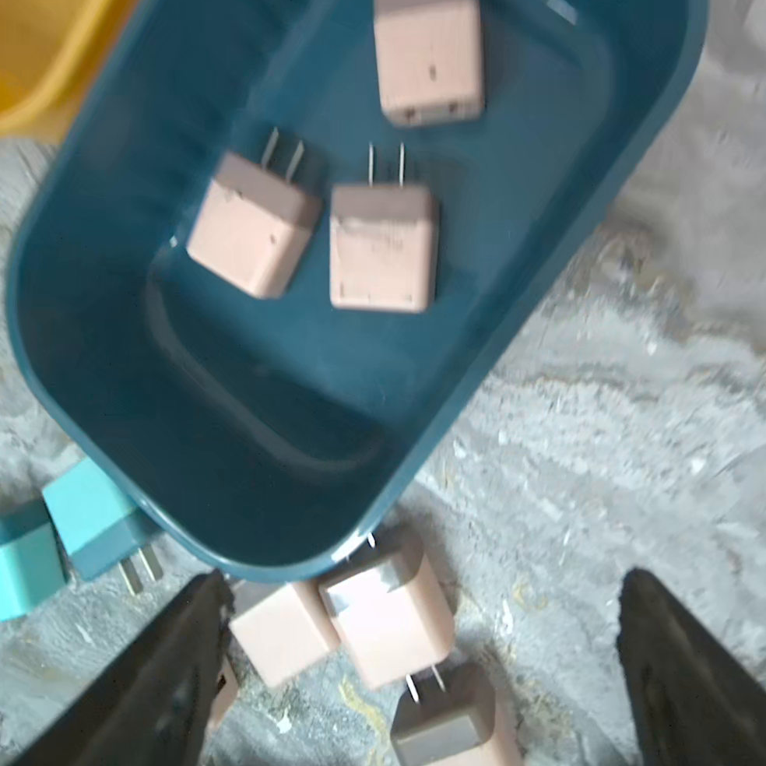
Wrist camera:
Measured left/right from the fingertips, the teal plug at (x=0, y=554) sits 0.21 meters to the left.
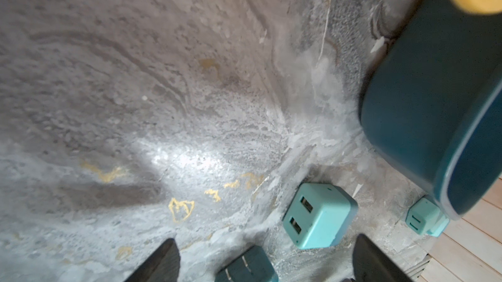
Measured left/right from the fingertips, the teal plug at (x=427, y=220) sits 0.23 meters to the right.
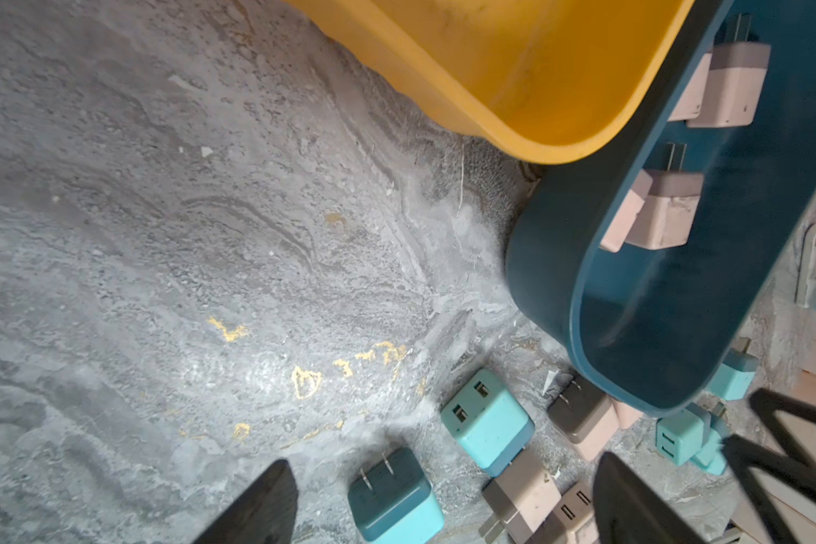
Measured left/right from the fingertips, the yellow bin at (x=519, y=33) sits 0.04 meters to the right.
